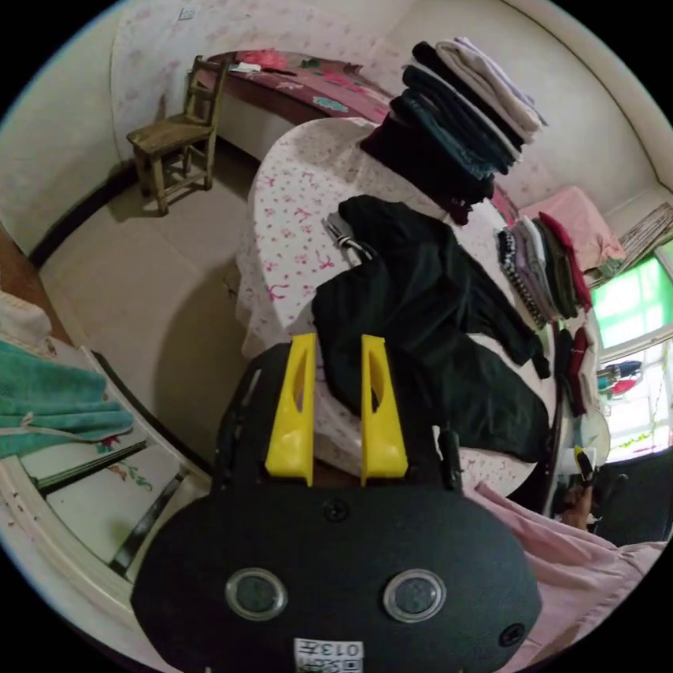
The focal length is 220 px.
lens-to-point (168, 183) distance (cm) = 108
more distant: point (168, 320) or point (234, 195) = point (234, 195)
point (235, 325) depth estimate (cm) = 107
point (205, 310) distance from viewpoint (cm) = 103
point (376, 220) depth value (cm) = 36
